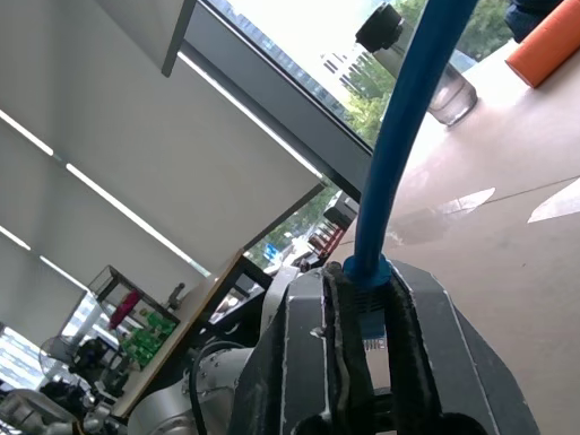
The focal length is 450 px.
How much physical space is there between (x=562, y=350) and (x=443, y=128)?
532 millimetres

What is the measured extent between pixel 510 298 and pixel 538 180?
0.130m

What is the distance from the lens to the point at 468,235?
40.6 centimetres

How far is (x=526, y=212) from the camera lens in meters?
0.348

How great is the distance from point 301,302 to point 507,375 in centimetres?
3.4

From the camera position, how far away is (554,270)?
27.7 cm

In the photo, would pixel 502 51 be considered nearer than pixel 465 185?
No

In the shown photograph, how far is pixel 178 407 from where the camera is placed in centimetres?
34.7

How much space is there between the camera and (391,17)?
63.1 cm

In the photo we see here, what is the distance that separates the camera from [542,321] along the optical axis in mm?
255

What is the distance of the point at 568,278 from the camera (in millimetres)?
261

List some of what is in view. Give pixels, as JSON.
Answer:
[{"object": "cable", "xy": [420, 109]}]

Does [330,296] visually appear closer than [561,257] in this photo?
Yes

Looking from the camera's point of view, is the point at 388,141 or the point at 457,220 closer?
the point at 388,141

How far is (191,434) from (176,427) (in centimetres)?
1.3

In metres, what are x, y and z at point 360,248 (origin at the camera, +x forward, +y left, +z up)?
(0.085, -0.013, -0.006)

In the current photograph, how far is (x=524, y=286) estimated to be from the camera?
11.48 inches

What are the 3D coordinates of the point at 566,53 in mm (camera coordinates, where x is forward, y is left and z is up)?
(490, -312, 185)
